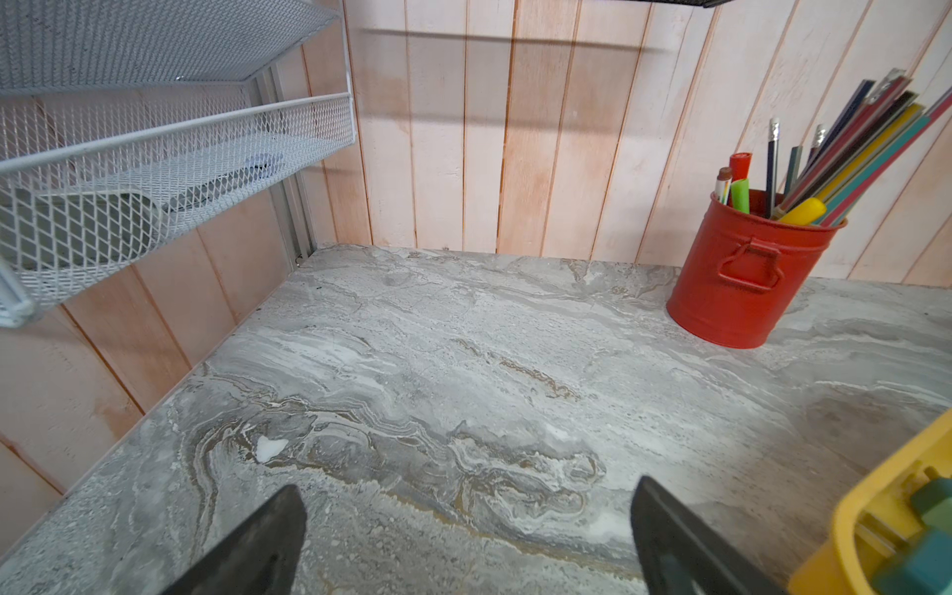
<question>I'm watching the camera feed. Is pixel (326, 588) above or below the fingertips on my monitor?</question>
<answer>In the shot, pixel (326, 588) is below the fingertips.</answer>
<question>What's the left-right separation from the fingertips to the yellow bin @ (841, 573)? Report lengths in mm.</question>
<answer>136 millimeters right or so.</answer>
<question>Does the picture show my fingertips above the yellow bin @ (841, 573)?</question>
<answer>Yes.</answer>
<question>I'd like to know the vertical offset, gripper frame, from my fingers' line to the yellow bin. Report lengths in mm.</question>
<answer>Just 49 millimeters down.</answer>
